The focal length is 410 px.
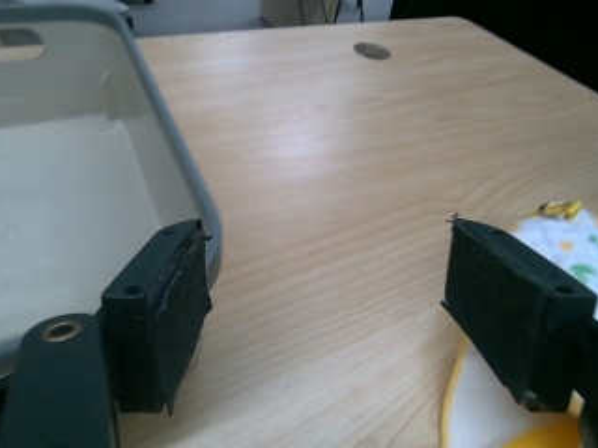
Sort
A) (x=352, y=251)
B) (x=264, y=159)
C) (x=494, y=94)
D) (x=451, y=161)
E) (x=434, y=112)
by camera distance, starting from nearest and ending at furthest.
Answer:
(x=352, y=251), (x=264, y=159), (x=451, y=161), (x=434, y=112), (x=494, y=94)

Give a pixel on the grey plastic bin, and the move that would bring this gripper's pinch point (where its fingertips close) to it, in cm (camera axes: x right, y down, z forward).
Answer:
(2, 187), offset (-21.1, -3.3, 15.8)

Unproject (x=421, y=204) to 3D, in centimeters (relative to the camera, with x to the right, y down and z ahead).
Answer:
(9.8, -1.6, 33.0)

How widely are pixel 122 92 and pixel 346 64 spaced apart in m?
0.274

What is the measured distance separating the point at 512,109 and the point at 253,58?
0.994 feet

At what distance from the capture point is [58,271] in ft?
0.773

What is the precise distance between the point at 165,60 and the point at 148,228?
0.243m

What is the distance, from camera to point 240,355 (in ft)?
0.718

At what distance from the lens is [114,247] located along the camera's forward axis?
0.253m

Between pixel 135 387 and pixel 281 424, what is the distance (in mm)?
149

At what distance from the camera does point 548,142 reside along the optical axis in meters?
0.429

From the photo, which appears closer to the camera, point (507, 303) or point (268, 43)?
point (507, 303)

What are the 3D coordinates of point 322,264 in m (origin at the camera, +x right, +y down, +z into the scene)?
(0.015, 0.027, 0.272)

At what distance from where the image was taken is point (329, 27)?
0.562 meters

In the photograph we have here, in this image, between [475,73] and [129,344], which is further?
[475,73]

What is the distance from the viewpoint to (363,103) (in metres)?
0.428

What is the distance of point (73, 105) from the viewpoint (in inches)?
12.87

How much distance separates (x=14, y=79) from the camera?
0.297 m
